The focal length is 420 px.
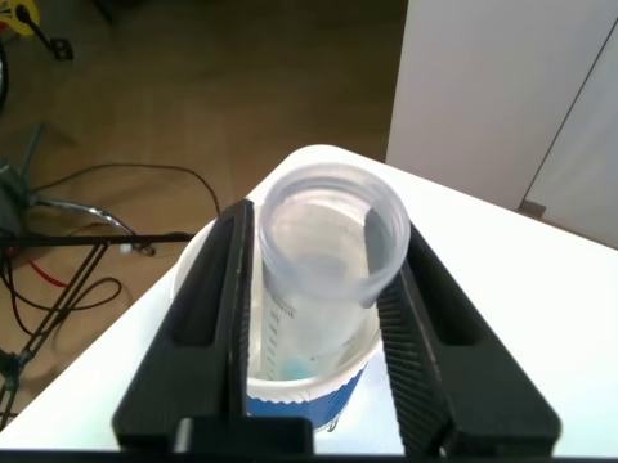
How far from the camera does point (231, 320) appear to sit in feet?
0.266

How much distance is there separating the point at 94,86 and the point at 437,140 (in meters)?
1.698

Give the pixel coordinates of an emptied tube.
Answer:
(322, 275)

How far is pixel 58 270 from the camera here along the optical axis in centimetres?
120.9

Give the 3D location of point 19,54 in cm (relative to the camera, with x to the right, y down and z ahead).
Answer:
(-163.3, -100.3, 218.6)

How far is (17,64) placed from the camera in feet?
6.931

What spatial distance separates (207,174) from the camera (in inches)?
58.65

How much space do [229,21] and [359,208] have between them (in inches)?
99.17

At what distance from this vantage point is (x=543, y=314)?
9.30 inches

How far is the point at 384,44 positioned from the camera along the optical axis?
6.656ft

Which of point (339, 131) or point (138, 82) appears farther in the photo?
point (138, 82)

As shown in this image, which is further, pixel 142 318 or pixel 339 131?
pixel 339 131

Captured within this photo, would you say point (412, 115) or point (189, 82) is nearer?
point (412, 115)

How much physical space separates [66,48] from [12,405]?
187.4 cm

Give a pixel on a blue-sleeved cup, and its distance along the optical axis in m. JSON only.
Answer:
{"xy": [303, 386], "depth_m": 0.130}

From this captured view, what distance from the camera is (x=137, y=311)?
0.241 m

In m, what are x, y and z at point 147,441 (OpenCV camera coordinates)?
(-0.024, 0.032, 0.061)

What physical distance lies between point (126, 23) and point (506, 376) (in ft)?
9.274

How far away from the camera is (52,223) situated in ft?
4.366
